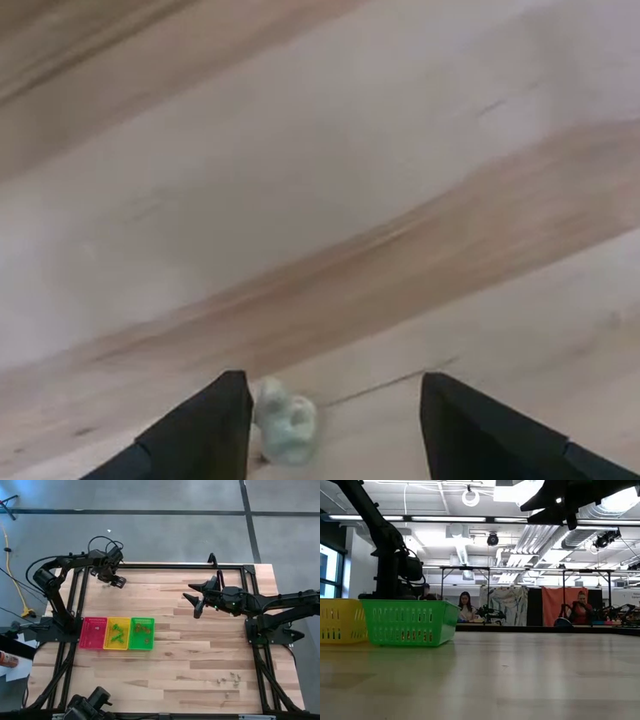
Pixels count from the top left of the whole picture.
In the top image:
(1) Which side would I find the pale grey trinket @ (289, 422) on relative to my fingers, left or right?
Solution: Left
